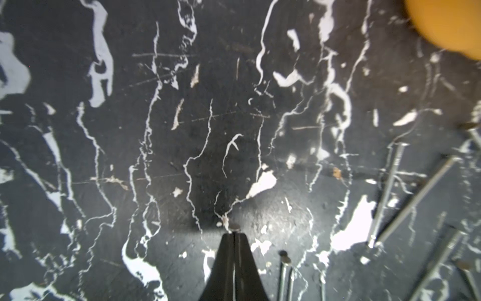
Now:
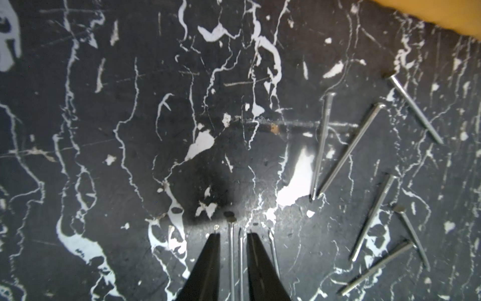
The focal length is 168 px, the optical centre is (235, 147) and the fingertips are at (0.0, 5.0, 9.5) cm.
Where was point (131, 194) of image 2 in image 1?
[192, 225]
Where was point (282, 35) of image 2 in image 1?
[356, 82]
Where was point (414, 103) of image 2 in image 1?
out of view
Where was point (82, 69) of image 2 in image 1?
[162, 108]
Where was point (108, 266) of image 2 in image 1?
[162, 290]
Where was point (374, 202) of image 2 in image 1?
[434, 255]
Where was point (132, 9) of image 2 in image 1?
[214, 55]
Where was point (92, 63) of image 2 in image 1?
[172, 103]
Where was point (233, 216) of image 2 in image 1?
[286, 255]
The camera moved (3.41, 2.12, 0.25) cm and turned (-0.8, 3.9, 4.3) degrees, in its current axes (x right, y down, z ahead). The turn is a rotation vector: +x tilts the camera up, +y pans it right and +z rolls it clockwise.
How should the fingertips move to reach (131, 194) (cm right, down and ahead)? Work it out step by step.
Same point in image 1: (192, 225)
Lens distortion: small
With the camera's turn undone = (192, 225) rotated by (0.8, -3.9, -4.3) degrees = (186, 227)
Disparity in x = 186 − 131 = 55 px
Pixels from centre = 186 − 235 = -49 px
Depth = (focal length × move right − pixels from centre × move ahead) / disparity = (168 × 3.41 − (-49) × 0.25) / 55 = (572.88 − (-12.25)) / 55 = 585.13 / 55 = 10.6 cm
Right of the camera ≈ -6.5 cm
Down from the camera ≈ 2.8 cm
Offset = (right, down, depth) − fingertips = (-6.5, 2.8, 10.6) − (0.0, 5.0, 9.5) = (-6.5, -2.2, 1.1) cm
Between the fingers? no
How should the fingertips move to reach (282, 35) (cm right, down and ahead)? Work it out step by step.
Same point in image 1: (356, 82)
Lens distortion: small
With the camera's turn undone = (356, 82) rotated by (0.8, -3.9, -4.3) degrees = (335, 74)
Disparity in x = 335 − 282 = 53 px
Pixels from centre = 335 − 235 = 100 px
Depth = (focal length × move right − pixels from centre × move ahead) / disparity = (168 × 3.41 − 100 × 0.25) / 53 = (572.88 − 25) / 53 = 547.88 / 53 = 10.3 cm
Right of the camera ≈ 2.9 cm
Down from the camera ≈ -6.4 cm
Offset = (right, down, depth) − fingertips = (2.9, -6.4, 10.3) − (0.0, 5.0, 9.5) = (2.9, -11.4, 0.8) cm
Between the fingers? no
